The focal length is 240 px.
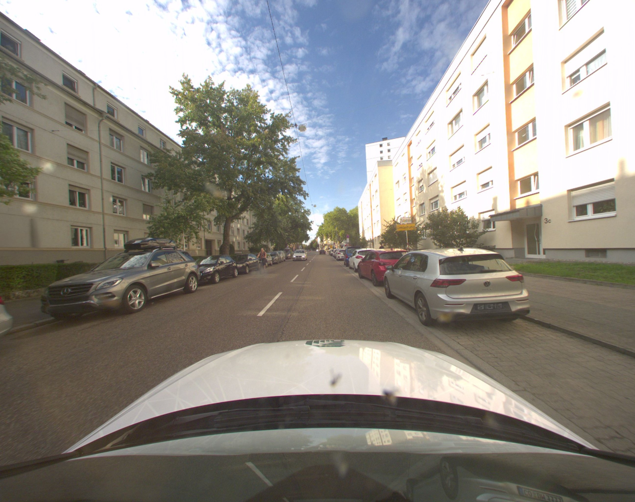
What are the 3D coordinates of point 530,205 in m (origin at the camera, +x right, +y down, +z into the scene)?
(11.16, -2.33, 12.70)

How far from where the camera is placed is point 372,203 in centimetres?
4853

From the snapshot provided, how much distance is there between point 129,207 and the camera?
23.1 metres

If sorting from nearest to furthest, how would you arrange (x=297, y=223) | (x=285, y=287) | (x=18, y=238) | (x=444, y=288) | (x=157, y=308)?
(x=444, y=288) < (x=157, y=308) < (x=285, y=287) < (x=18, y=238) < (x=297, y=223)

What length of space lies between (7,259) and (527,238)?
99.2 feet

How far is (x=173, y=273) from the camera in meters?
8.00

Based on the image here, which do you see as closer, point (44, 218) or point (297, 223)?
point (44, 218)

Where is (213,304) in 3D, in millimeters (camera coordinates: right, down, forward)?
(-3190, 1583, 6979)

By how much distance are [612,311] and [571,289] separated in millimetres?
2250

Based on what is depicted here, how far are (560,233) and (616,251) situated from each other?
2.23 meters

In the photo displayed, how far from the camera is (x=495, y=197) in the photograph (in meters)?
15.0

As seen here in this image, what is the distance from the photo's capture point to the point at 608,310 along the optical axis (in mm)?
4458

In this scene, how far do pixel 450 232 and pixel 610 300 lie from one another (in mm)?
12026

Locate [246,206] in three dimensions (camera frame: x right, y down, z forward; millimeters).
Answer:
(-8779, -4898, 27453)

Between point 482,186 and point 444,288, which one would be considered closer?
point 444,288

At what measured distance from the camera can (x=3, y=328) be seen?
12.9ft

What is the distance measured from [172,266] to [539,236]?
17.6 m

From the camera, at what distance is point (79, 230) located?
60.7 feet

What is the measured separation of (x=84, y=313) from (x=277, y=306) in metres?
4.59

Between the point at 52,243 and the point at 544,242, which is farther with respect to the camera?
the point at 52,243

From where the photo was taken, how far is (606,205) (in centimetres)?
922

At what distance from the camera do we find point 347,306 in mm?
6506

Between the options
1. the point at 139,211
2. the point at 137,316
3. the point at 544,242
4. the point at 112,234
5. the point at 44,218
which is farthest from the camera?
the point at 139,211
